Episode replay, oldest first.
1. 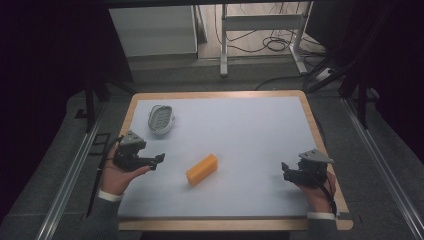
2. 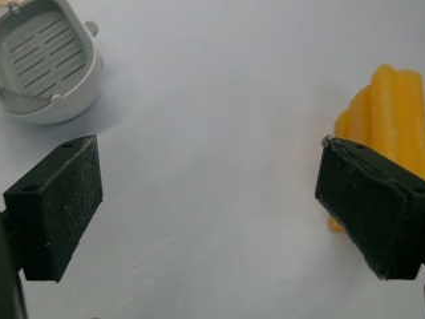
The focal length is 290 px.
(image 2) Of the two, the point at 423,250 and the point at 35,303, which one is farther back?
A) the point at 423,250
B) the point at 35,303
B
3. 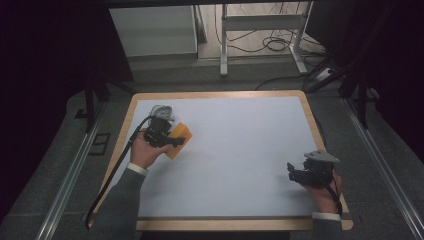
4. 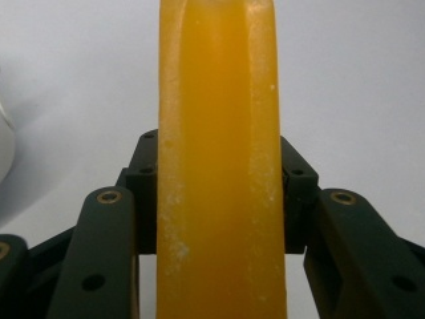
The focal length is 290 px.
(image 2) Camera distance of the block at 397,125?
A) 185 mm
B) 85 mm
A
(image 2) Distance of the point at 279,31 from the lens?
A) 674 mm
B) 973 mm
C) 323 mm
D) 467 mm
C
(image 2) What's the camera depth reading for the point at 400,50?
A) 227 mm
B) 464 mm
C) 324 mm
C
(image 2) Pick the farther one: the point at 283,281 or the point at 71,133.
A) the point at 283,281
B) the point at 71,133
B
